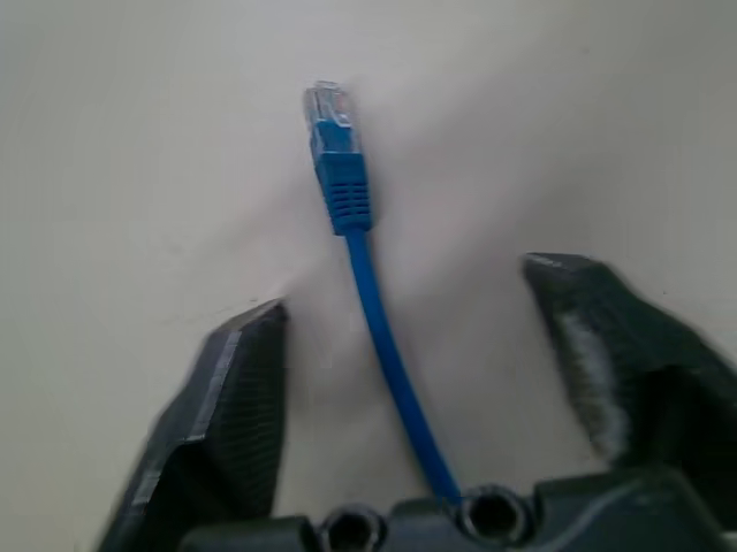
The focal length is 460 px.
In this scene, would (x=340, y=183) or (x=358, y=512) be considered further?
(x=340, y=183)

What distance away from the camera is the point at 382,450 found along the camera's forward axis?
9.8 centimetres

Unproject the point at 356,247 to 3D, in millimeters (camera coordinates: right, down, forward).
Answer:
(-1, -7, 109)

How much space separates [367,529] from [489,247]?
70 millimetres

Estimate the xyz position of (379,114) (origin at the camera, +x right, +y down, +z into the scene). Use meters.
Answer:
(0.005, -0.044, 0.123)

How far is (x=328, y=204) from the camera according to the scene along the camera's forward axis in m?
0.111

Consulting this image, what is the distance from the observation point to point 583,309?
0.074 metres

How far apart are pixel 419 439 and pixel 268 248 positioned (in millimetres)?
58

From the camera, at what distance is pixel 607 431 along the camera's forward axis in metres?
0.070

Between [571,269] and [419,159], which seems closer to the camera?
[571,269]

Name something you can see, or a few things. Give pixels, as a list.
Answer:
- blue cable (366,286)

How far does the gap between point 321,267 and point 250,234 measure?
0.021m

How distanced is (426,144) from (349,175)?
0.024 m

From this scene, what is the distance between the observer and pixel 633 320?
0.220ft

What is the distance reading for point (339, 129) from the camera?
11.6 cm

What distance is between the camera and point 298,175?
0.120 m

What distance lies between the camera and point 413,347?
4.07 inches
